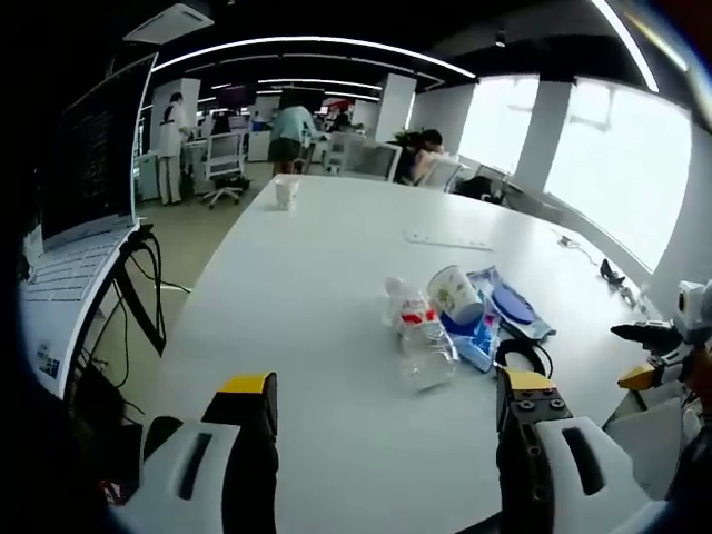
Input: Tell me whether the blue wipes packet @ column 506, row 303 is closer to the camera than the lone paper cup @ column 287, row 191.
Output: Yep
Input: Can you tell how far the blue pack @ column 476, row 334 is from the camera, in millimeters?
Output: Somewhere near 324 millimeters.
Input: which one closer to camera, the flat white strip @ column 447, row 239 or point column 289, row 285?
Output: Point column 289, row 285, I think.
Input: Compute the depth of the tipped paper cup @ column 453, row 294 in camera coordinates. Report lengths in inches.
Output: The depth is 13.6 inches.
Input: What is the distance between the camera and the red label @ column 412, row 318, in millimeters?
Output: 294 millimeters, roughly.
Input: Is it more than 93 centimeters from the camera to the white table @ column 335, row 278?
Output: Nope
